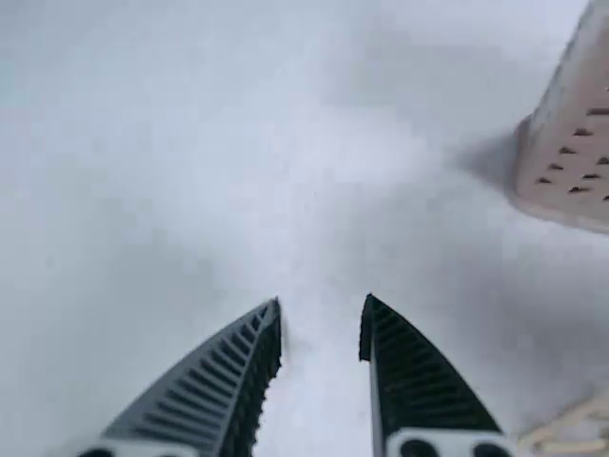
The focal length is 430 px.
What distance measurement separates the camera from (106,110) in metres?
0.301

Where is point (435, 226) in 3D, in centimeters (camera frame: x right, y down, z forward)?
(7.7, 0.2, 23.7)

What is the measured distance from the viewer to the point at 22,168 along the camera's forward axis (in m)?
0.295

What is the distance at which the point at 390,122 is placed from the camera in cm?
26.3

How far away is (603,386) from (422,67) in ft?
0.655

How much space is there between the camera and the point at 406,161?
253mm

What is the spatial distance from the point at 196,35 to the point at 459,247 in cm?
23.1

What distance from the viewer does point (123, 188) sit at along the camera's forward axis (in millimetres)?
276

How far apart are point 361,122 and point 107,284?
0.181 metres

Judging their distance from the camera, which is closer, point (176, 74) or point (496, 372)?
point (496, 372)

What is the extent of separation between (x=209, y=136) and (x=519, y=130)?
0.186m

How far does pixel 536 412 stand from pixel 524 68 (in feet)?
0.631

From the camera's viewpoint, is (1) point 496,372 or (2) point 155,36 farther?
(2) point 155,36

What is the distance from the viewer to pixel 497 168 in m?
0.243

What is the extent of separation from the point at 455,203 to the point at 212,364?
0.180 m

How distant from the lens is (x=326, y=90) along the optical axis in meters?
0.279

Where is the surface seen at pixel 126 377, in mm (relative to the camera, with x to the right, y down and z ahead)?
(-92, 84, 238)

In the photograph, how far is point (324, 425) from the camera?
21.8 centimetres

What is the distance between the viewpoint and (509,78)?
260 millimetres

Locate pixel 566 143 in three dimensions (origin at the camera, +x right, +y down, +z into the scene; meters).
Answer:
(0.107, -0.031, 0.171)
